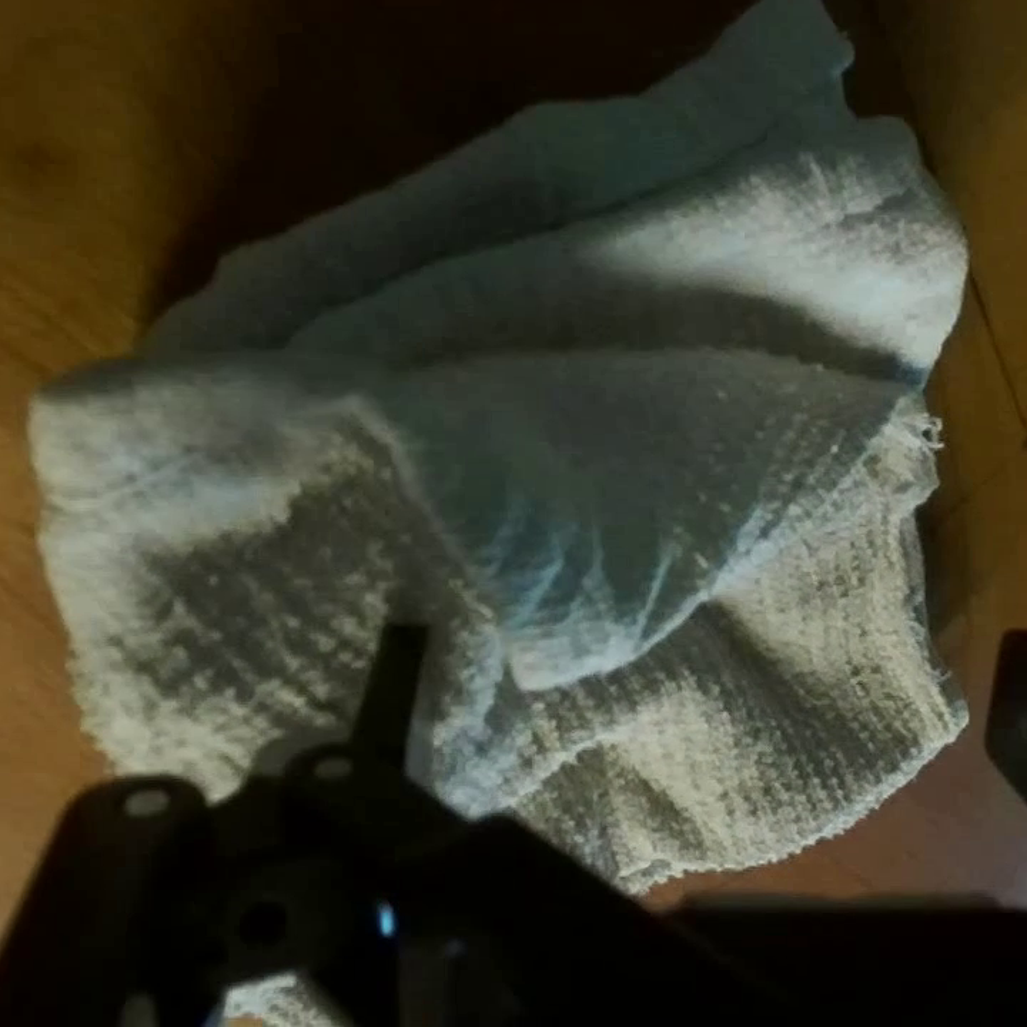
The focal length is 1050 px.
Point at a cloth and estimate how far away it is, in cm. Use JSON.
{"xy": [598, 487], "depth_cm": 15.5}
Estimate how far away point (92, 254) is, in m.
0.151
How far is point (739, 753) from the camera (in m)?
0.226
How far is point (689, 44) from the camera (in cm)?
17.2
